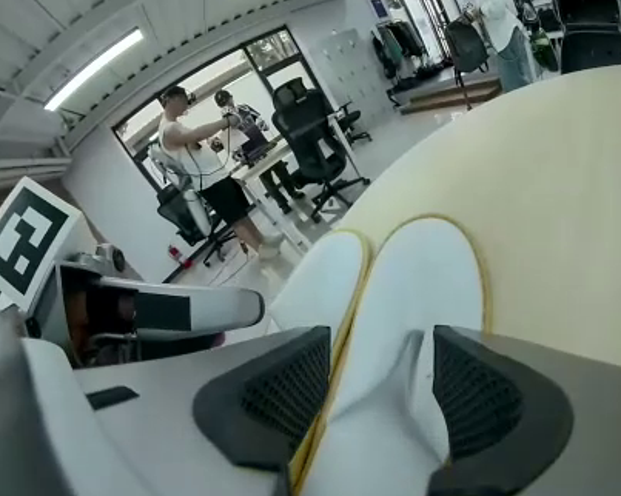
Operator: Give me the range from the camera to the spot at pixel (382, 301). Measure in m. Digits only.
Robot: 0.177
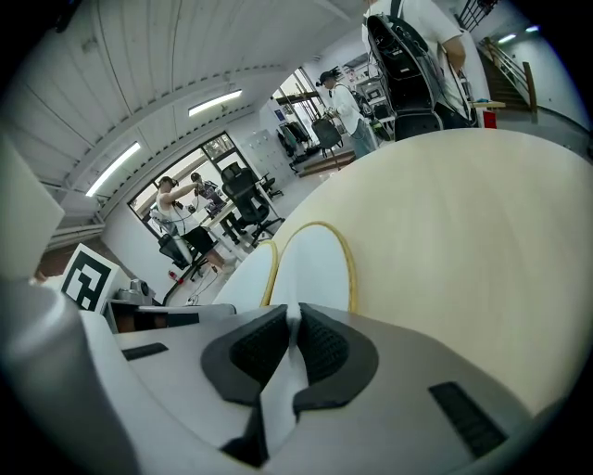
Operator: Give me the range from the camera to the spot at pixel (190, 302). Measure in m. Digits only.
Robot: 1.938
